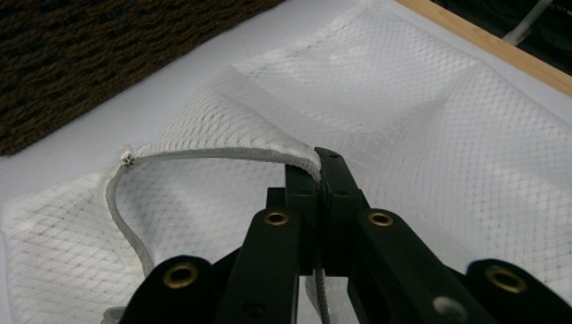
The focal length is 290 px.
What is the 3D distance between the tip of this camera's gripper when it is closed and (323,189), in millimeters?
23

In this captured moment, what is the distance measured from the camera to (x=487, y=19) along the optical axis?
1.424m

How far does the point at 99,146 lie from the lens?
0.218 metres

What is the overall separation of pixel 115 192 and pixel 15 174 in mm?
84

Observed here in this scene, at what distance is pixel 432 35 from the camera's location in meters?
0.286

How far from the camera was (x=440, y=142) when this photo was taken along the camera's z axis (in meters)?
0.229

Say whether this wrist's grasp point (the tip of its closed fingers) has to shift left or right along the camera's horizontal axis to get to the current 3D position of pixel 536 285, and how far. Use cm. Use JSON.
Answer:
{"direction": "right", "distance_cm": 3.9}

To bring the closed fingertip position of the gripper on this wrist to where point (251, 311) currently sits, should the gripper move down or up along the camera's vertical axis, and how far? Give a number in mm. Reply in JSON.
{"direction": "down", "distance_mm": 18}

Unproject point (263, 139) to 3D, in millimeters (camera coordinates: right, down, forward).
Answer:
(-8, -8, 103)

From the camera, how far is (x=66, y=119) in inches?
8.72

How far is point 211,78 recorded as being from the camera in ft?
0.832

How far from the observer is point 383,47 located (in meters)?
0.276

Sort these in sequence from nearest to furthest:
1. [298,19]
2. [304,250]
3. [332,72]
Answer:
1. [304,250]
2. [332,72]
3. [298,19]

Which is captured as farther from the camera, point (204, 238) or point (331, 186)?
point (204, 238)

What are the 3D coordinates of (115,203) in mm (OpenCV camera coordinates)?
(-108, 26, 186)

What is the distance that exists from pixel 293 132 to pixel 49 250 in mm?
173

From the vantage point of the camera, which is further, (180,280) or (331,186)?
(331,186)

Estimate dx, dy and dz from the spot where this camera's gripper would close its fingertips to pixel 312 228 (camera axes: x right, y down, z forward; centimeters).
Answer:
(-0.1, 1.2, -3.1)

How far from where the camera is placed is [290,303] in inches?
1.94

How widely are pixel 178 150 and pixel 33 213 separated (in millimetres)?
127

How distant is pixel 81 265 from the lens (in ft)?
0.574

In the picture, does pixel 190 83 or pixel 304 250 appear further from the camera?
pixel 190 83

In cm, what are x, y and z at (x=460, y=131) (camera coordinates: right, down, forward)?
(14.1, -2.4, 23.5)

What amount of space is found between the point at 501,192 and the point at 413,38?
0.529 feet

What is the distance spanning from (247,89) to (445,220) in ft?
0.593

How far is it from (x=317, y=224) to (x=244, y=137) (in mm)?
42

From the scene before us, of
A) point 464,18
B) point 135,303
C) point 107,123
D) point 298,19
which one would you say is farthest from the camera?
point 464,18
